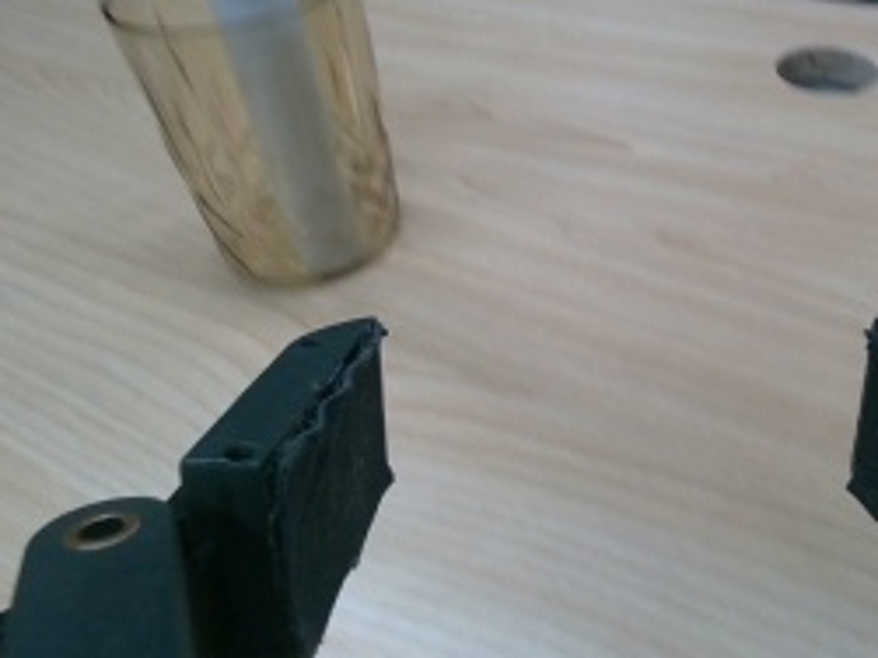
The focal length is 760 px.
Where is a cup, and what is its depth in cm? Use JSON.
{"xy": [295, 211], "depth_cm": 26.0}
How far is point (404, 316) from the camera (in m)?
0.267
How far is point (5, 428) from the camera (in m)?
0.242
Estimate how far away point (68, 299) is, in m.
0.286
